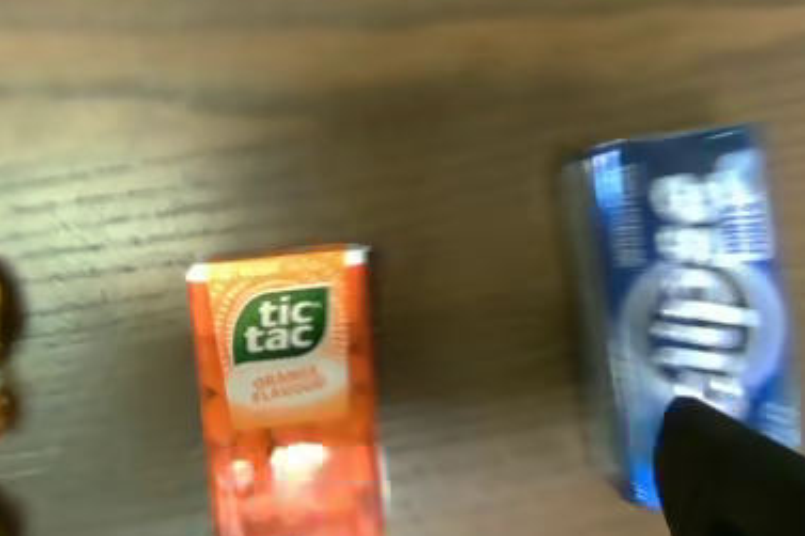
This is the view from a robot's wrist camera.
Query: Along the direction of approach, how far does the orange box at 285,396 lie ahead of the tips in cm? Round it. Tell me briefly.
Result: Still 4 cm.
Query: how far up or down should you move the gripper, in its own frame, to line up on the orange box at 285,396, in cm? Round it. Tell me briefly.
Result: It's 3 cm down in the gripper's frame.
